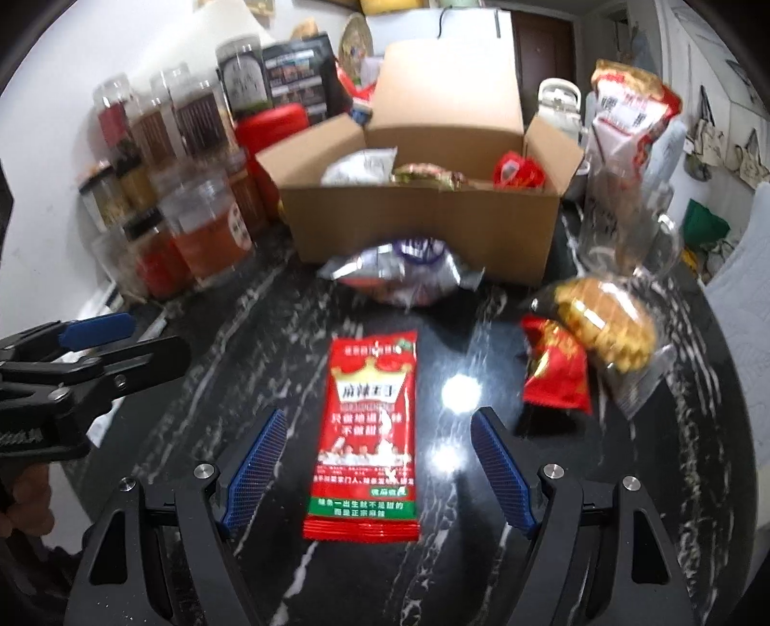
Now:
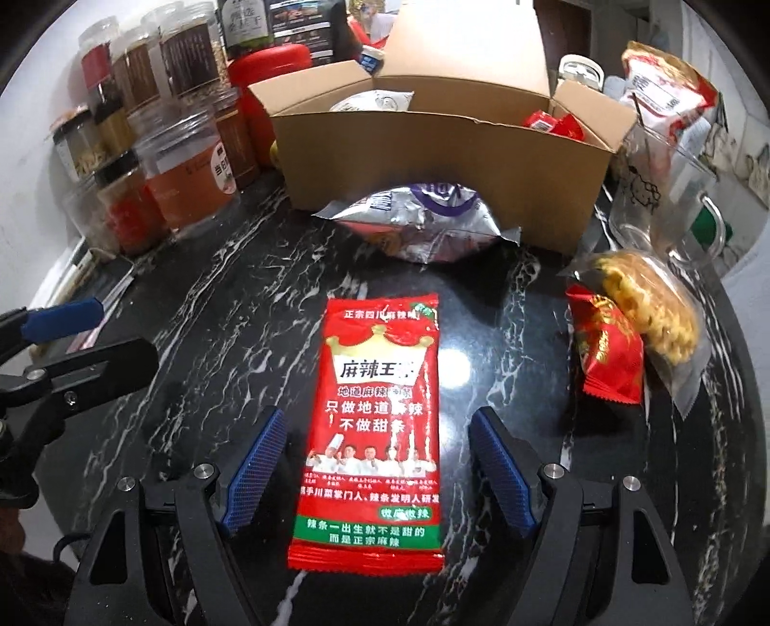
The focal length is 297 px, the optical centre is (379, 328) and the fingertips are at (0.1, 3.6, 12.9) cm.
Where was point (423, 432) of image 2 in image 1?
[403, 434]
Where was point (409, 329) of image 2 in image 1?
[393, 360]
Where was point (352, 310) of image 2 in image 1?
[350, 346]
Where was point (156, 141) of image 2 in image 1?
[179, 203]
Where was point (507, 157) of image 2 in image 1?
[470, 213]
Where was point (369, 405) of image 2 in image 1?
[363, 416]
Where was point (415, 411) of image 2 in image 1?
[396, 420]
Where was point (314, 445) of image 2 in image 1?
[323, 445]
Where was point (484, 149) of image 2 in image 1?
[452, 208]
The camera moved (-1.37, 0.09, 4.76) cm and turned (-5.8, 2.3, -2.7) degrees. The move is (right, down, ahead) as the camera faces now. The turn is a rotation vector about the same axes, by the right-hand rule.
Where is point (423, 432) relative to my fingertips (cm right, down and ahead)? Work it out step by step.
Match in image 1: (403, 434)
Lens distortion: small
Corrected for the turn = (403, 434) rotated by (5.8, -2.3, 2.7) degrees = (386, 402)
Disparity in x = 386 − 423 = -37 px
Pixels from centre = 386 − 379 = 7 px
Depth = (focal length × move right − pixels from centre × move ahead) ÷ disparity = (297 × (-1.37) − 7 × 4.76) ÷ (-37) = (-406.89 − 33.32) ÷ (-37) = -440.21 ÷ (-37) = 11.9 cm
Right of the camera ≈ 1.9 cm
Down from the camera ≈ 4.4 cm
From the fingertips = (right, down, depth) − fingertips = (1.9, 4.4, 11.9) − (0.1, 3.6, 12.9) = (1.8, 0.8, -1.0) cm
Would closing now pinch that exact spot? yes
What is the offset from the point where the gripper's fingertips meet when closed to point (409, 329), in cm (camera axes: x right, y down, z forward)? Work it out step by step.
Match in image 1: (393, 360)
Lens distortion: small
Corrected for the turn = (393, 360) rotated by (5.8, -2.3, 2.7) degrees = (380, 330)
Disparity in x = 380 − 409 = -29 px
Pixels from centre = 380 − 379 = 1 px
Depth = (focal length × move right − pixels from centre × move ahead) ÷ disparity = (297 × (-1.37) − 1 × 4.76) ÷ (-29) = (-406.89 − 4.76) ÷ (-29) = -411.65 ÷ (-29) = 14.2 cm
Right of the camera = (x − centre x) × depth ÷ focal length = (409 − 379) × 14.2 ÷ 297 = 1.4 cm
Down from the camera = (y − centre y) × depth ÷ focal length = (329 − 328) × 14.2 ÷ 297 = 0.0 cm
From the fingertips = (right, down, depth) − fingertips = (1.4, 0.0, 14.2) − (0.1, 3.6, 12.9) = (1.3, -3.6, 1.3) cm
Would closing now pinch that exact spot? no
